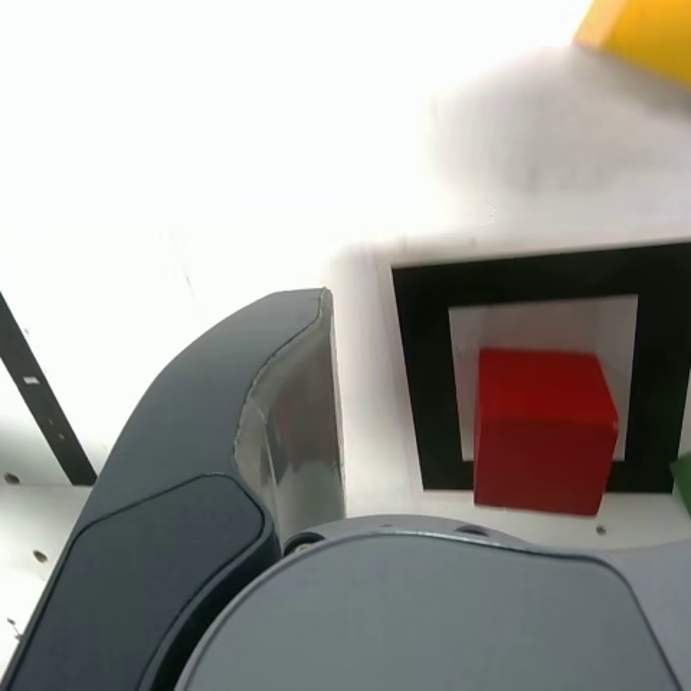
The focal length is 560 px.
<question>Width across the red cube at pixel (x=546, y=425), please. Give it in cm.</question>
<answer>4.0cm.</answer>
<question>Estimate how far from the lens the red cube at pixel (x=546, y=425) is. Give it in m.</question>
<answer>0.169m.</answer>
